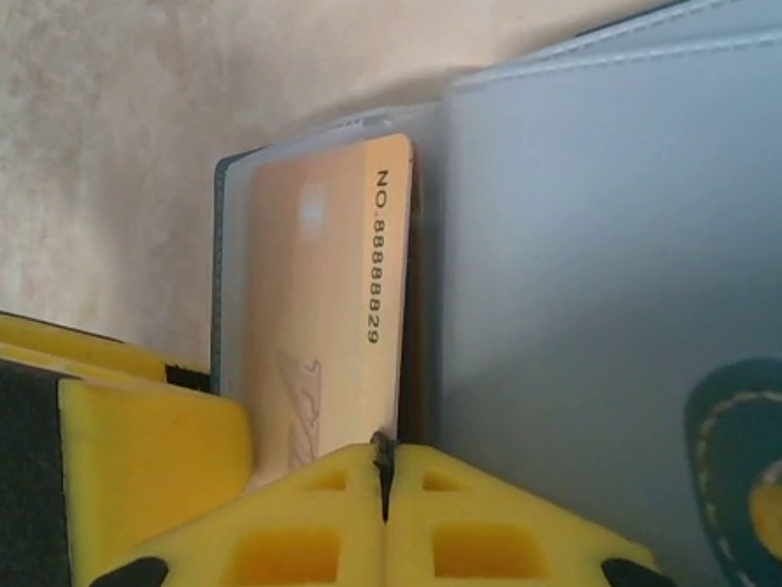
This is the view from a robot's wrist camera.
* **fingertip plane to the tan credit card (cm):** 3.1
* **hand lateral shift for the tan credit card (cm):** 0.9 to the left
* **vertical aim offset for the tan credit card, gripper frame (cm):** 2.6 up
